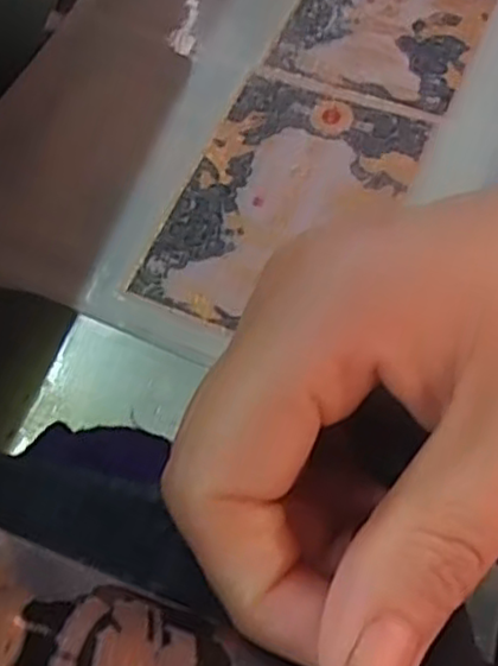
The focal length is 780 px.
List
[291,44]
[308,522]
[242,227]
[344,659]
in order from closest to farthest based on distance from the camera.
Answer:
[344,659] < [308,522] < [242,227] < [291,44]

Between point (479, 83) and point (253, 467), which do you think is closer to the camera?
point (253, 467)

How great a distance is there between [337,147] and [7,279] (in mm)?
165

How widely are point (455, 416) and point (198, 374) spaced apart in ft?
0.64

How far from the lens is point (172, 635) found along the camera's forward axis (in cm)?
12.5

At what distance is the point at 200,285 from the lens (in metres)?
0.34

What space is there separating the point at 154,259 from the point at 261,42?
14.4 centimetres

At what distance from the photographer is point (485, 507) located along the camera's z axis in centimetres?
12.9

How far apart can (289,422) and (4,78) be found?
1.131 ft

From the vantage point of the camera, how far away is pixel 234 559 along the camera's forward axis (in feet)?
0.43

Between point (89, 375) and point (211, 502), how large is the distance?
0.665 feet

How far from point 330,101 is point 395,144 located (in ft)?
0.14

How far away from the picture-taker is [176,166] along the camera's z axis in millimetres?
370

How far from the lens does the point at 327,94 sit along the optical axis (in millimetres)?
387

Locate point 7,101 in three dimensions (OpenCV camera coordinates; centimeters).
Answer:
(-12.7, -12.2, 40.5)

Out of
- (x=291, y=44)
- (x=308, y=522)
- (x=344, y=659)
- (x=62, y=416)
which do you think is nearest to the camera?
(x=344, y=659)

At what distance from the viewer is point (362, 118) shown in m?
0.38

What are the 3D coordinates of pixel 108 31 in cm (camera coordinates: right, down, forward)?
(-7.6, -16.4, 41.7)

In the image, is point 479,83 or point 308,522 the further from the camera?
point 479,83

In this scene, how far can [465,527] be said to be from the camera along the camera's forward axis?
5.01 inches

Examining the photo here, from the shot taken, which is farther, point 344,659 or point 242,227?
point 242,227

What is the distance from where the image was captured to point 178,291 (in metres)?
0.34

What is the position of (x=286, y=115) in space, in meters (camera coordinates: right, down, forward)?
(0.019, -0.108, 0.381)
